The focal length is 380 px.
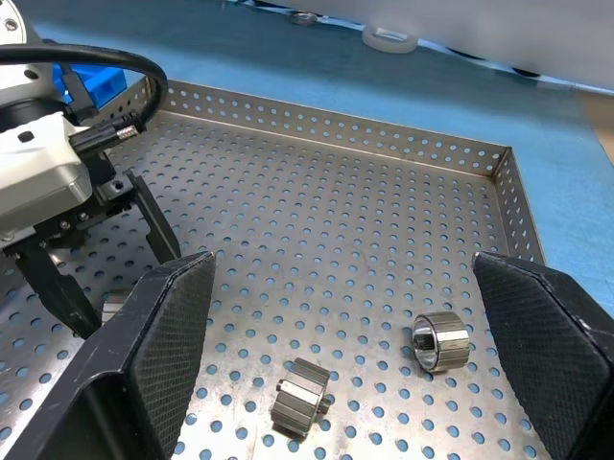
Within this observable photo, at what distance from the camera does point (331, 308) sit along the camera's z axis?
26.4 centimetres

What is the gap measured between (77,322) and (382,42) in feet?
1.917

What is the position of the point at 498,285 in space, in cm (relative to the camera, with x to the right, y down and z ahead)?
(4.7, 1.3, 9.0)

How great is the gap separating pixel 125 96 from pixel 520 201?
383 mm

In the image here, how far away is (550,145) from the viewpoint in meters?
0.447

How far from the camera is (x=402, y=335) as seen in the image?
0.254 m

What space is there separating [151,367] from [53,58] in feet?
0.394

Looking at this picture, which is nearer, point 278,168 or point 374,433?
point 374,433

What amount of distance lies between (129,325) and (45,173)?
0.109m

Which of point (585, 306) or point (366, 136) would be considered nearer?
point (585, 306)

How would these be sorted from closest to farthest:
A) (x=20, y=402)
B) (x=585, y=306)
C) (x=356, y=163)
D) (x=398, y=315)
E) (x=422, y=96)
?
(x=585, y=306) → (x=20, y=402) → (x=398, y=315) → (x=356, y=163) → (x=422, y=96)

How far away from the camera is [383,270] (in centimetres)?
29.3

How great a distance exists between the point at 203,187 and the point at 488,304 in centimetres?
29.0

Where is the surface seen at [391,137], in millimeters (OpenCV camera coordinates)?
(92, -95, 392)

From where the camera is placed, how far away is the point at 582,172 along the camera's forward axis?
0.412 metres

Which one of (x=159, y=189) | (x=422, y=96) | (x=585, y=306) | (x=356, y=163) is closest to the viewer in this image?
(x=585, y=306)

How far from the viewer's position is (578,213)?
36.2 centimetres

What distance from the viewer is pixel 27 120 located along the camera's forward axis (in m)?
0.166

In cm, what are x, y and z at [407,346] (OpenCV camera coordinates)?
(6.9, 7.7, 24.9)

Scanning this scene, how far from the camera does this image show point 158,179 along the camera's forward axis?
341mm

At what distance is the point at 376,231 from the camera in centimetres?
32.2

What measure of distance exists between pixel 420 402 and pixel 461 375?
3.7 cm

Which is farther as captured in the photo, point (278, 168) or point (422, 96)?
point (422, 96)
